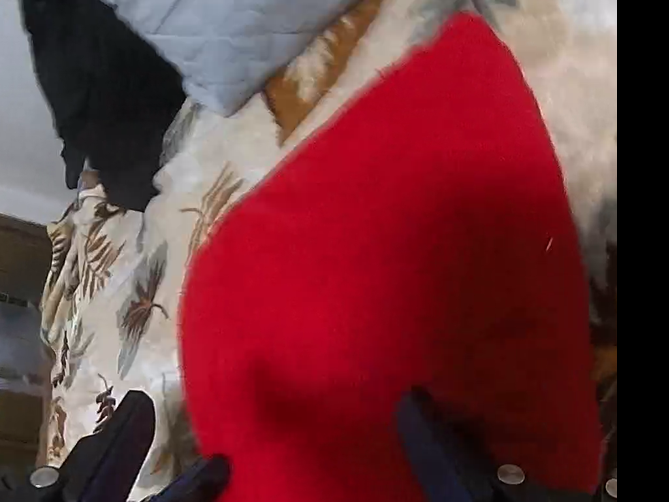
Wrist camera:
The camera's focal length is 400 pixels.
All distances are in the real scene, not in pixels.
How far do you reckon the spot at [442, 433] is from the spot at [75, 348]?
0.64 m
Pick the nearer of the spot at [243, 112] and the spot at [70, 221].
the spot at [243, 112]
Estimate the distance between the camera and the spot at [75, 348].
0.56 m
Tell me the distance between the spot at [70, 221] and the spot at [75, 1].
0.49 m
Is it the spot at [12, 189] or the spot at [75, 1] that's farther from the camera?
the spot at [12, 189]
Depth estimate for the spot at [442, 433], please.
0.09 m
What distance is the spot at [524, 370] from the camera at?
0.11 m
